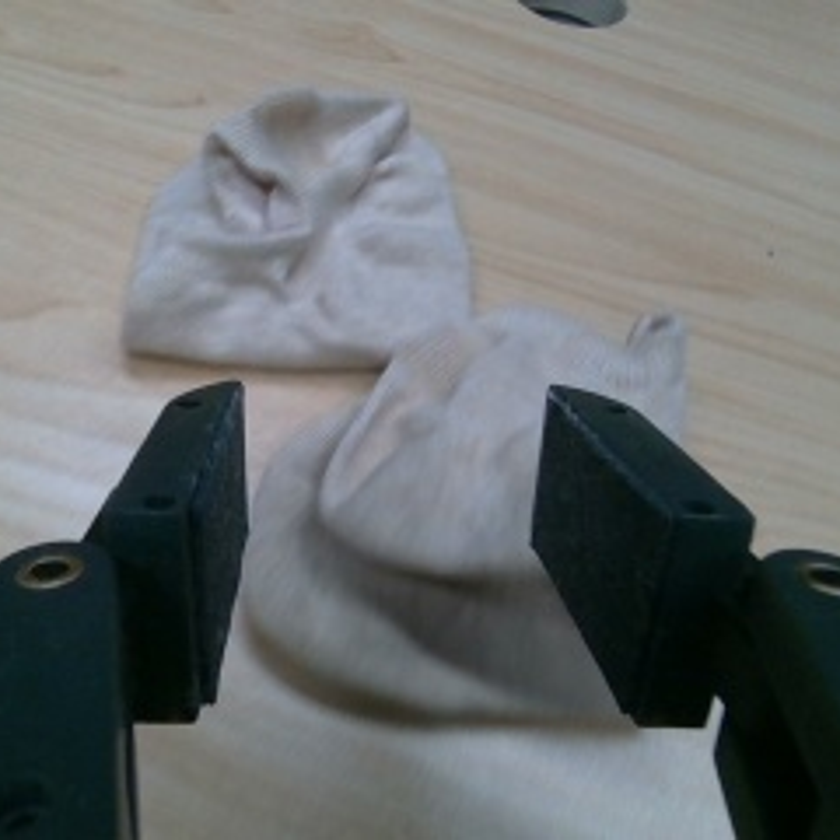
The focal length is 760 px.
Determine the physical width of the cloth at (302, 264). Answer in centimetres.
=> 8.3 cm.
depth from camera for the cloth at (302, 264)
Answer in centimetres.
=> 18.7 cm.
